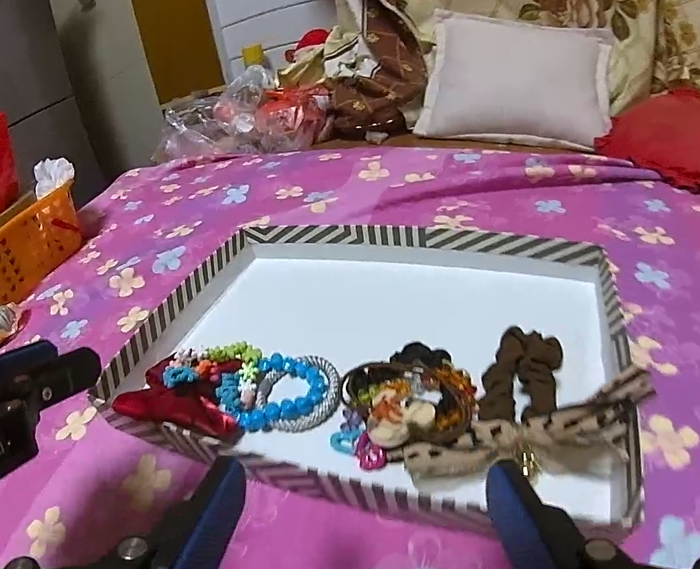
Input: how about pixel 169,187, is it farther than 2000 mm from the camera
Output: no
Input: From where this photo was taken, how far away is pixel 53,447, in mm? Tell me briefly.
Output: Around 247 mm.
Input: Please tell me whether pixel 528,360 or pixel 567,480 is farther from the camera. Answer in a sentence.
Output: Pixel 528,360 is deeper.
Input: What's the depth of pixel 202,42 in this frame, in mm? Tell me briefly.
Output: 1151 mm from the camera.
